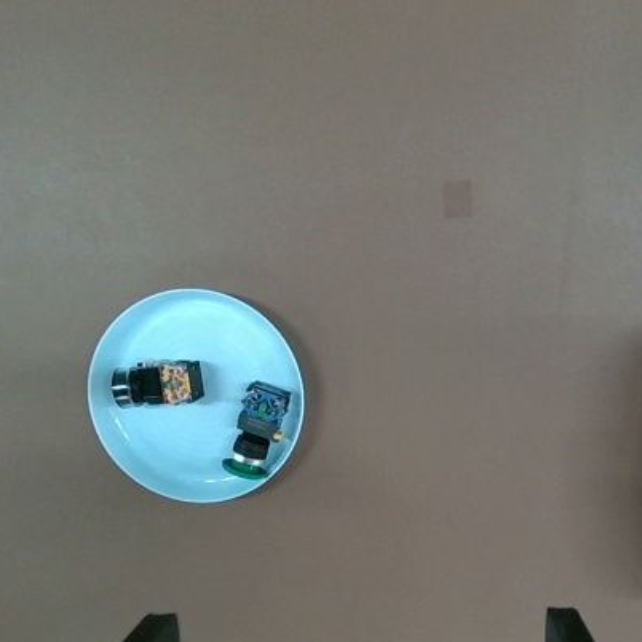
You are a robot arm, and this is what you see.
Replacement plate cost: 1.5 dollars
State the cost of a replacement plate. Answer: 1.5 dollars
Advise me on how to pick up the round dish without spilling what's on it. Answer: Keep it level and lift slowly.
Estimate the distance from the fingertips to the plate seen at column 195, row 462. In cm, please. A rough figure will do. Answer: 42cm
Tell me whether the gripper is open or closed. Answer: The gripper is open.
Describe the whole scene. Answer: A light blue round plate sits on a plain brownish surface, seen from above. Two small devices with dark cylindrical ends and exposed electronics rest on it. Dark gripper tips show at the bottom edge of the view.
